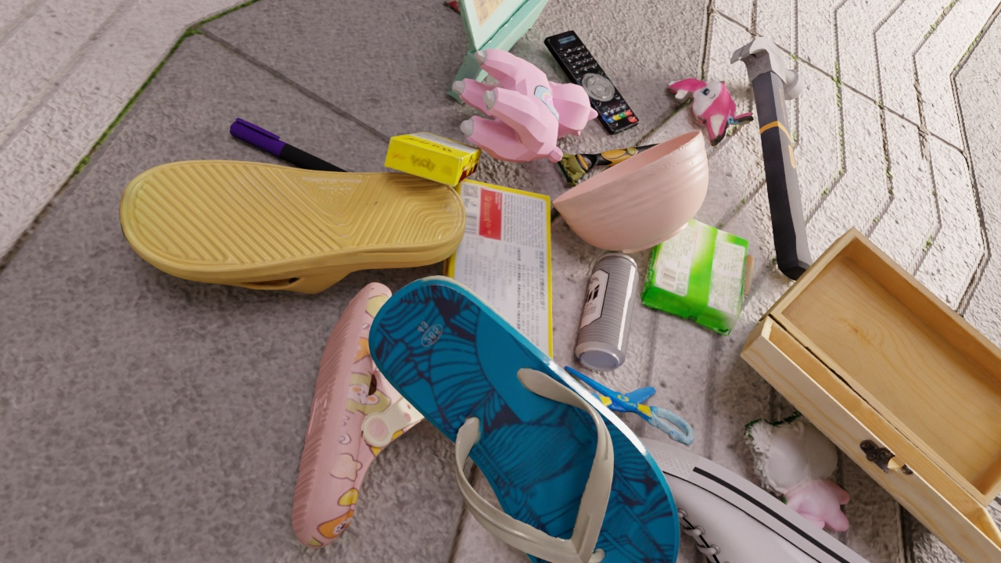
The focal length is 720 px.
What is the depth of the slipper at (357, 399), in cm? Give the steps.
Edges: (377, 281), (324, 546)
True span across the view: about 19.5 cm
Apparent span = sqrt((377 - 324)^2 + (546 - 281)^2) = 270 px
Depth = focal length * true span / apparent span = 720 * 19.5 / 270 = 52.0 cm
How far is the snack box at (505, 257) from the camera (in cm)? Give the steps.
Edges: (541, 193), (544, 353)
True span across the view: about 14.0 cm
Apparent span = sqrt((544 - 541)^2 + (353 - 193)^2) = 160 px
Depth = focal length * true span / apparent span = 720 * 14.0 / 160 = 63.0 cm
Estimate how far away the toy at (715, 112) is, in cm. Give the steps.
Edges: (671, 82), (718, 143)
True span across the view: about 9.1 cm
Apparent span = sqrt((718 - 671)^2 + (143 - 82)^2) = 77 px
Depth = focal length * true span / apparent span = 720 * 9.1 / 77 = 85.1 cm
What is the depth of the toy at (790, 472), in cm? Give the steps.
Edges: (796, 411), (828, 528)
True span across the view: about 10.4 cm
Apparent span = sqrt((828 - 796)^2 + (528 - 411)^2) = 121 px
Depth = focal length * true span / apparent span = 720 * 10.4 / 121 = 61.9 cm
